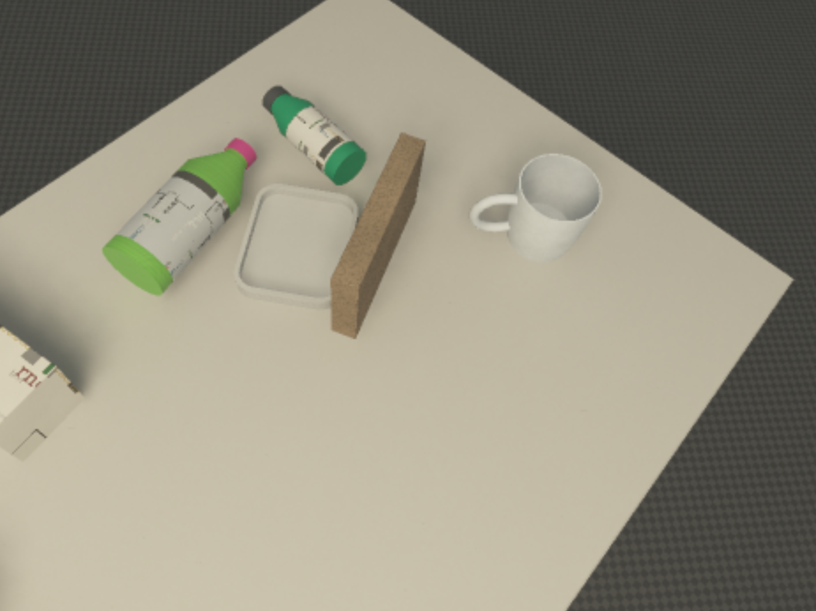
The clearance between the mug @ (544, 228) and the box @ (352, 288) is 5.8 centimetres.
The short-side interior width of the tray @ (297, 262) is 9.4 centimetres.
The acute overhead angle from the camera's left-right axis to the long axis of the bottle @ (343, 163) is 46°.
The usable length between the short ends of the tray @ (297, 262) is 11.5 centimetres.
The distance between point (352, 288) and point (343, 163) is 18.3 centimetres.
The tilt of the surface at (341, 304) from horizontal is 90°.
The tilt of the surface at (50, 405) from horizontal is 90°.
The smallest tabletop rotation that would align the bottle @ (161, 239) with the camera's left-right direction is 60°.
